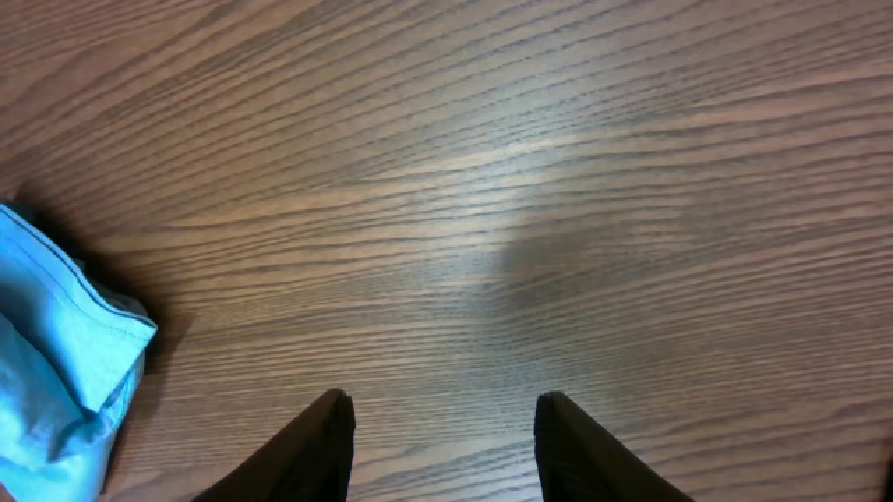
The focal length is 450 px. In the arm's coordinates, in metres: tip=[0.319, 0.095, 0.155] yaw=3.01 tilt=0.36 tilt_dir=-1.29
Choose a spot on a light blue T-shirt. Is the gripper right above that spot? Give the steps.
Light blue T-shirt: at (76, 329)
Going straight down, the gripper lands at: (487, 281)
Offset right in the image ≈ -0.256 m
Offset up in the image ≈ -0.036 m
Image right, in the arm's axes = (cos(yaw), sin(yaw)) = (cos(3.01), sin(3.01)) = (-0.991, 0.131)
Image up, in the arm's axes = (-sin(yaw), cos(yaw)) = (-0.131, -0.991)
Move = offset right * image right + offset up * image up = -0.256 * (-0.991, 0.131) + (-0.036) * (-0.131, -0.991) = (0.258, 0.002) m
New position = tip + move = (0.319, 0.095) + (0.258, 0.002) = (0.577, 0.097) m
Length of the move = sqrt(0.258^2 + 0.002^2) = 0.258 m
Lined up (within 0.02 m)? 0.258 >= 0.02, so no
